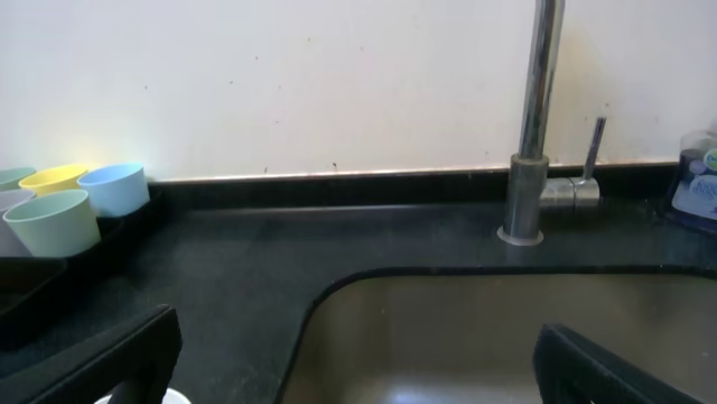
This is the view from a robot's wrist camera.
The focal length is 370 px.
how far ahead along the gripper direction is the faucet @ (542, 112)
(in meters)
0.312 m

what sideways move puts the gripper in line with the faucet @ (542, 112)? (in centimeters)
17.0 cm right

